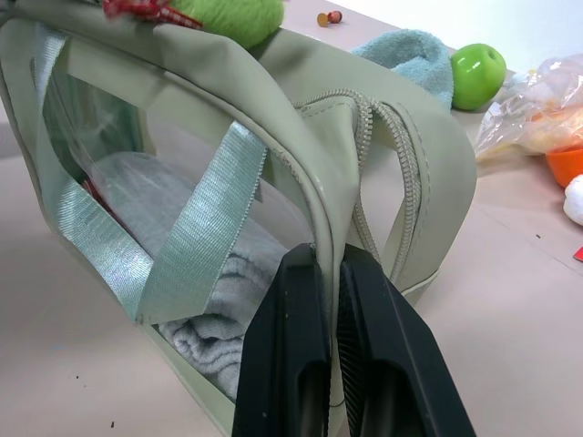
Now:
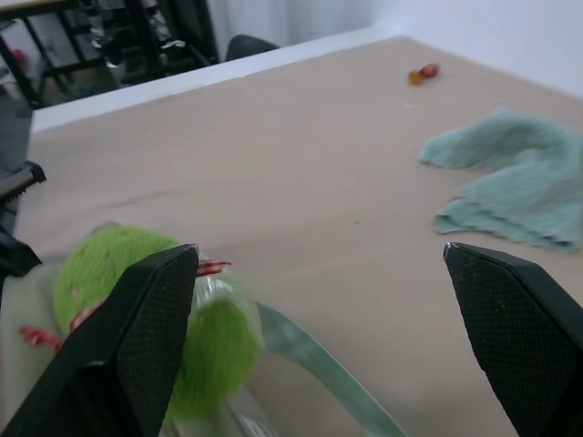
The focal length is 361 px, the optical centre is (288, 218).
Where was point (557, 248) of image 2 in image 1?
hidden
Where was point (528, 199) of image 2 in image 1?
hidden
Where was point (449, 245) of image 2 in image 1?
on the gripper
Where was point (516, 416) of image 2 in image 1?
on the gripper
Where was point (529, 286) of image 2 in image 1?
on the gripper
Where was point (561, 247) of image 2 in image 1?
hidden
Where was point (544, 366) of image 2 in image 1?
on the gripper
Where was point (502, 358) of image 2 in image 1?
on the gripper
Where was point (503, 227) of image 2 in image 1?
hidden
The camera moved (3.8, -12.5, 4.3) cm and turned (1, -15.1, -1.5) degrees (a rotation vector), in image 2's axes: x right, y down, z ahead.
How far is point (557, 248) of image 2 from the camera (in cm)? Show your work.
Same point in image 1: hidden, so can't triangulate
Depth by eye ≈ 31.4 cm
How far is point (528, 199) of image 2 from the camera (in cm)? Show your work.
Same point in image 1: hidden, so can't triangulate
Depth by eye ≈ 32.7 cm
